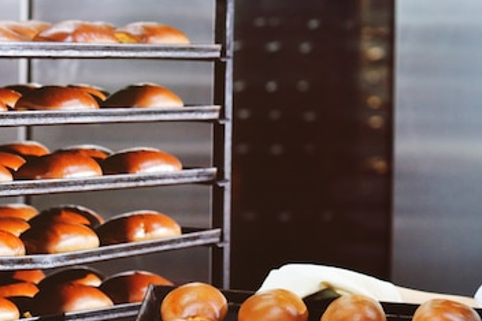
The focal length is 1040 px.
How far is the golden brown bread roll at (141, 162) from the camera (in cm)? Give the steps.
Opposite edges: (100, 162), (178, 159)
Actual size ≈ 19.5 cm
Size in pixels = √((178 - 100)² + (162 - 159)²) = 78 px
Depth = focal length · actual size / size in pixels = 1040 · 19.5 / 78 = 260.0 cm
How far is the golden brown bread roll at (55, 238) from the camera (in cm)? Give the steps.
Opposite edges: (22, 241), (95, 233)
Actual size ≈ 17.1 cm
Size in pixels = √((95 - 22)² + (241 - 233)²) = 73 px
Depth = focal length · actual size / size in pixels = 1040 · 17.1 / 73 = 243.6 cm
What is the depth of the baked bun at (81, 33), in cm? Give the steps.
Opposite edges: (34, 38), (119, 41)
Actual size ≈ 20.3 cm
Size in pixels = √((119 - 34)² + (41 - 38)²) = 85 px
Depth = focal length · actual size / size in pixels = 1040 · 20.3 / 85 = 248.4 cm
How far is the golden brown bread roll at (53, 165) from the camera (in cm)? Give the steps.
Opposite edges: (15, 173), (101, 167)
Actual size ≈ 20.2 cm
Size in pixels = √((101 - 15)² + (173 - 167)²) = 86 px
Depth = focal length · actual size / size in pixels = 1040 · 20.2 / 86 = 244.3 cm
